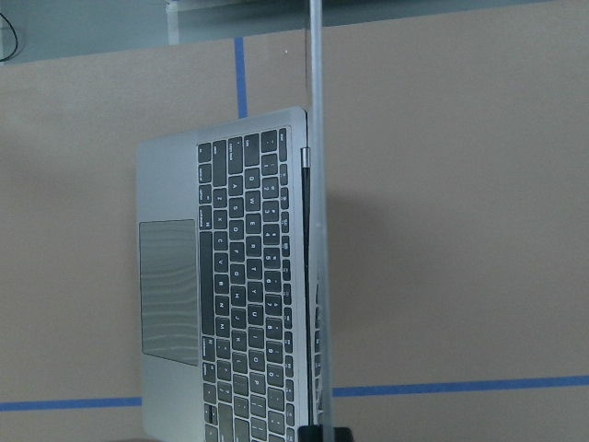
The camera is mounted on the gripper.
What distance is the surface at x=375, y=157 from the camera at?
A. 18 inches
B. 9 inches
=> A. 18 inches
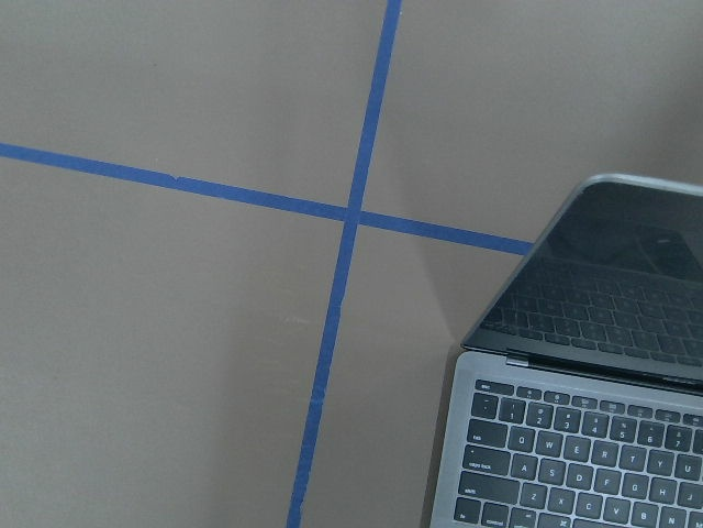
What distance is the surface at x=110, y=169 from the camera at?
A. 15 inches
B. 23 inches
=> A. 15 inches
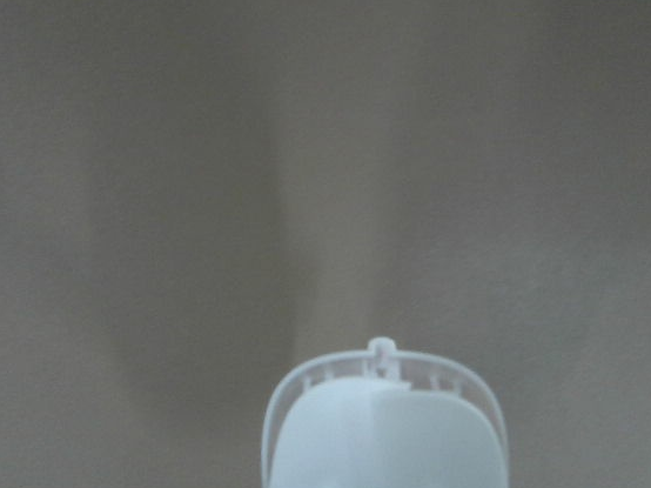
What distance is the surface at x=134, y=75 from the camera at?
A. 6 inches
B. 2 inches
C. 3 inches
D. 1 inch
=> A. 6 inches
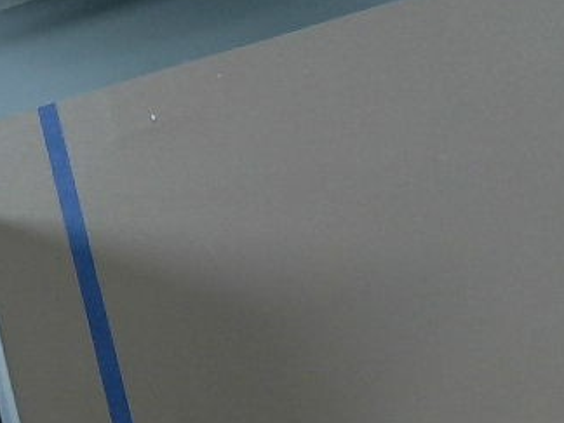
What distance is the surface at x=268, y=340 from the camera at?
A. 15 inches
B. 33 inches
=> A. 15 inches
